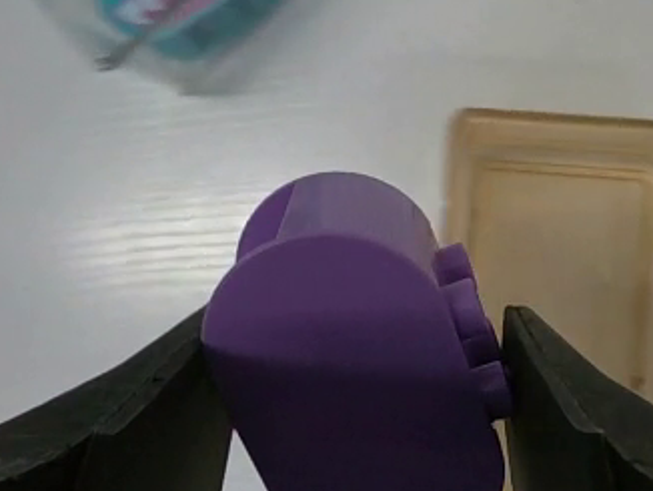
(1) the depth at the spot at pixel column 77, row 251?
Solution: The camera is 31.3 centimeters from the spot at pixel column 77, row 251.
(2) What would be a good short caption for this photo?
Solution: Gripper holding a purple block
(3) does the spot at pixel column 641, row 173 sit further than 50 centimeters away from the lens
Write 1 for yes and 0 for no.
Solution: 0
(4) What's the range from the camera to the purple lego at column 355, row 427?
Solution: The depth is 12.5 centimeters.
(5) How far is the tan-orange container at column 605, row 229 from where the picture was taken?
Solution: It's 27.3 centimeters away.
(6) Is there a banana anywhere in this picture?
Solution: No, there isn't.
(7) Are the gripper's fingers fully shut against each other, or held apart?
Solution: They're held apart, partly open around the object between them.
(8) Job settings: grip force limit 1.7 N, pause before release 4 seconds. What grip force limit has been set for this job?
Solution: The grip force limit is set to 1.7 N.
